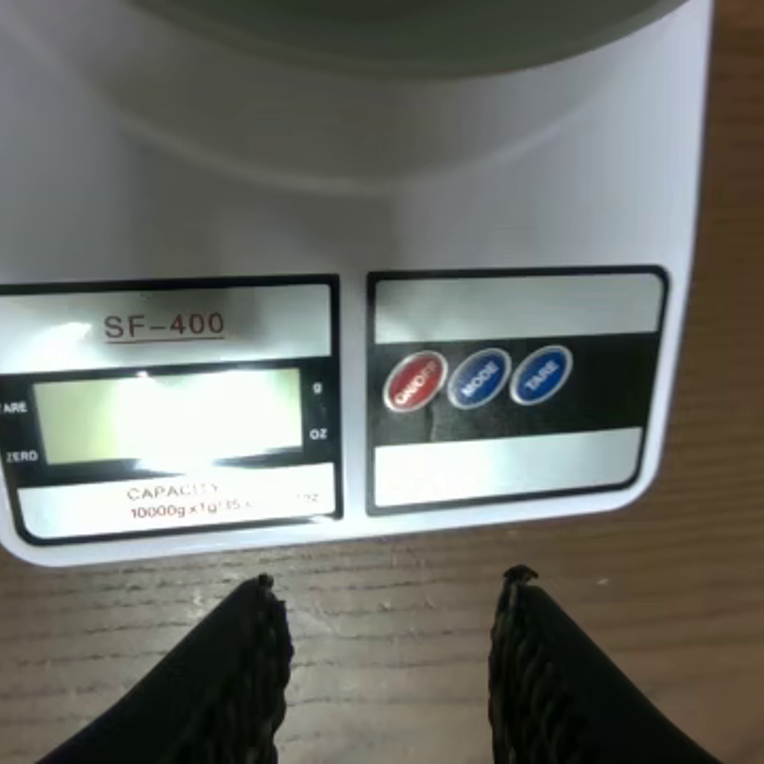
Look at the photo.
If things can only be pushed leftward in the camera's view, which of the red button at pixel x=417, y=380 or the blue TARE button at pixel x=544, y=370 should be pushed to widen the gap between them?
Answer:
the red button
Consider two statements: the red button at pixel x=417, y=380 is to the right of the blue TARE button at pixel x=544, y=370, and the red button at pixel x=417, y=380 is to the left of the blue TARE button at pixel x=544, y=370. Which statement holds, the second claim or the first claim?
Answer:
the second claim
